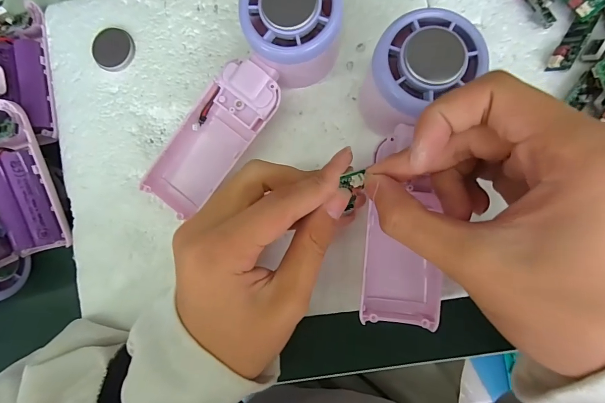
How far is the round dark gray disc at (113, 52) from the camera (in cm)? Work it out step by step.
Edge pixels: (113, 27), (113, 71)
True size ≈ 3.2 cm
Size in pixels = 71 - 27 = 44 px
Focal length ≈ 340 px
Distance = focal length * true size / size in pixels = 340 * 3.2 / 44 = 24.7 cm
